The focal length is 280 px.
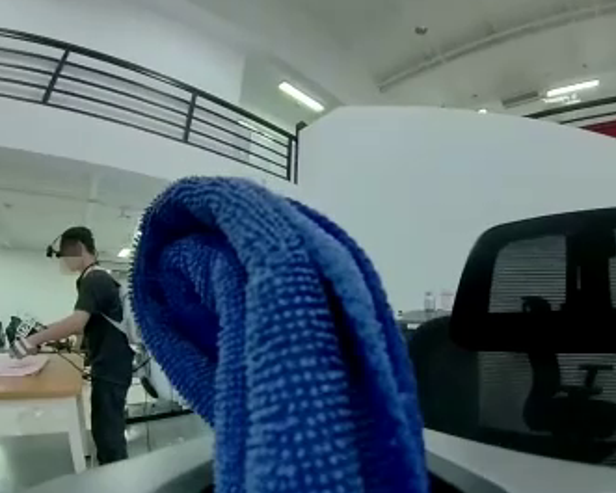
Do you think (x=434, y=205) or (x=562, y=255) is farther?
(x=434, y=205)

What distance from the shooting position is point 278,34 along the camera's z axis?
4052 millimetres

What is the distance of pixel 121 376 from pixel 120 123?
2.404 metres

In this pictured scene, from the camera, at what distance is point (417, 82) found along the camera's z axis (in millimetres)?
5658

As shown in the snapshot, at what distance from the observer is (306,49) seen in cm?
449.1

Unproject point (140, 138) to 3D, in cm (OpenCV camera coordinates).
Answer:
(-167.2, -111.9, 259.0)

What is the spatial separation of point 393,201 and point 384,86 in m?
4.577

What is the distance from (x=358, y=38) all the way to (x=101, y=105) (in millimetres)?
4578

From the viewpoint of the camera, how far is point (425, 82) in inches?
221.33

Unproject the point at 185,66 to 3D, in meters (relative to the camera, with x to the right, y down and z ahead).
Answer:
(-1.527, -2.284, 3.160)

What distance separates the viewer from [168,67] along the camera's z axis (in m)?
2.987

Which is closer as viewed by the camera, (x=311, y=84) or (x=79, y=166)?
(x=79, y=166)

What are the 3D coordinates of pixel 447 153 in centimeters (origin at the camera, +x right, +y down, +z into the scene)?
(125.9, -88.4, 239.1)

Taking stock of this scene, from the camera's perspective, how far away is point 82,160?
2161mm

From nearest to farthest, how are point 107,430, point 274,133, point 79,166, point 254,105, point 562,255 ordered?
point 562,255, point 107,430, point 79,166, point 274,133, point 254,105

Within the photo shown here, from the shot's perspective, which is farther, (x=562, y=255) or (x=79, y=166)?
(x=79, y=166)

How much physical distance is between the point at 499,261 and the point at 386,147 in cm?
289.4

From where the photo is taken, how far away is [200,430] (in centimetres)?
205.0

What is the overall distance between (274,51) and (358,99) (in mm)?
2114

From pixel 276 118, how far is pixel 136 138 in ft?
12.502

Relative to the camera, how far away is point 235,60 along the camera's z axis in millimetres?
3783

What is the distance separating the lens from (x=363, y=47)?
5038 millimetres

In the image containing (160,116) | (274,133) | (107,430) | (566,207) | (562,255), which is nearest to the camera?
(562,255)
